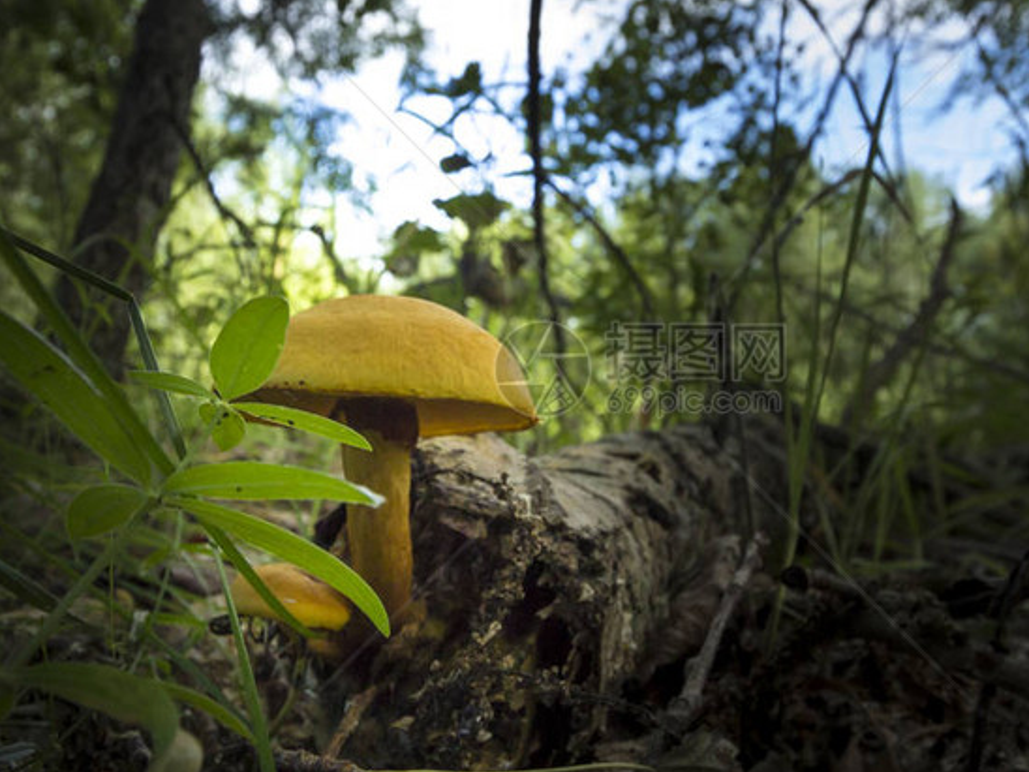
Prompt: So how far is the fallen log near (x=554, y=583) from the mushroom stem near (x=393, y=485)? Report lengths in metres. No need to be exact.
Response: 0.06 metres.

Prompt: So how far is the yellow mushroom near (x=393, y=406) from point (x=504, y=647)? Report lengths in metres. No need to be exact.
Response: 0.08 metres.

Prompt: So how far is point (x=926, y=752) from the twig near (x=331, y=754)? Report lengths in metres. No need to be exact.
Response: 0.19 metres.

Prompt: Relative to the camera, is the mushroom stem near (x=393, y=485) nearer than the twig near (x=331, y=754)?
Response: No.

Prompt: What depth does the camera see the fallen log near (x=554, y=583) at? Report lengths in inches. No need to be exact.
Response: 11 inches.

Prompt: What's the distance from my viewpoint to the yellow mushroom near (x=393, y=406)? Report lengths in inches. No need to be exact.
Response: 11 inches.

